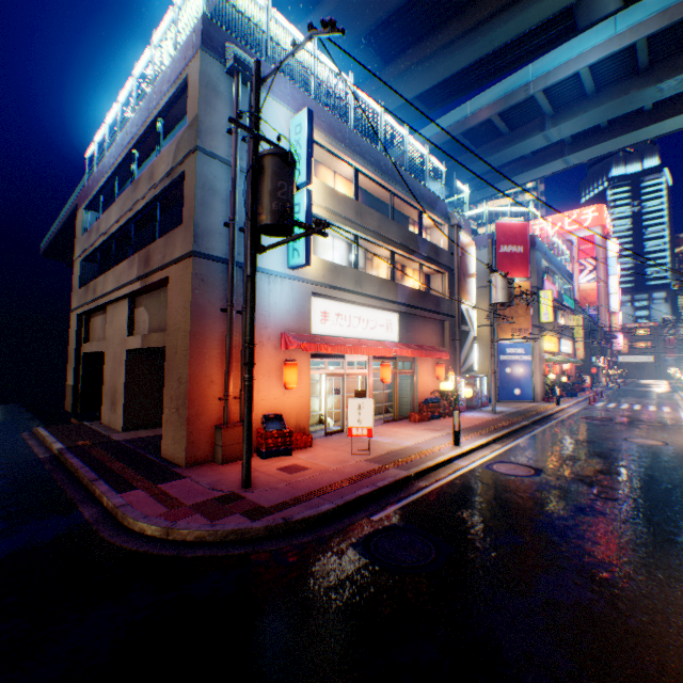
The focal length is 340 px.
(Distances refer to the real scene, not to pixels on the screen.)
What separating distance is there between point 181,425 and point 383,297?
10124mm

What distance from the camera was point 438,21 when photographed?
75.4ft

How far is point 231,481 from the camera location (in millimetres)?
7910

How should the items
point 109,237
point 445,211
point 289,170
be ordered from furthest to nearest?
point 445,211, point 109,237, point 289,170

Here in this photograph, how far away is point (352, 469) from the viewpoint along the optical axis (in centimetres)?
893

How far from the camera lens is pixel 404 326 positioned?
17.7 metres

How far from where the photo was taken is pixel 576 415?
66.4ft

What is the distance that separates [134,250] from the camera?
1493 centimetres

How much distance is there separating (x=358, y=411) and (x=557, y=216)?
3012 inches

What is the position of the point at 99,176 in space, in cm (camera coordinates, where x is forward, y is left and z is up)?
(1742, 1233, 841)

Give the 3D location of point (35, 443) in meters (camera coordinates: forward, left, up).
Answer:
(12.29, 11.00, -3.67)

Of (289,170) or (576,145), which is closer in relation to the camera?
(289,170)

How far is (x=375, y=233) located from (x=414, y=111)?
22.8 meters

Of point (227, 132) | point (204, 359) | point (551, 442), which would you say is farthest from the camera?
point (551, 442)

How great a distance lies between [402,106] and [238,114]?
2869 centimetres

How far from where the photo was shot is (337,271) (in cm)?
1365

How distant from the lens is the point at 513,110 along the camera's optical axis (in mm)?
29719

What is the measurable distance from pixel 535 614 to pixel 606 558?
2.13 meters

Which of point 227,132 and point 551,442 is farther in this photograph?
point 551,442

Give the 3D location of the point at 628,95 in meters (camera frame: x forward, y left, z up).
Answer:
(25.81, -21.66, 18.59)

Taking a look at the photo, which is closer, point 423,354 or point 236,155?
point 236,155

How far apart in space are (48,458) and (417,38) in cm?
3209

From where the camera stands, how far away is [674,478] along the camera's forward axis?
902 cm
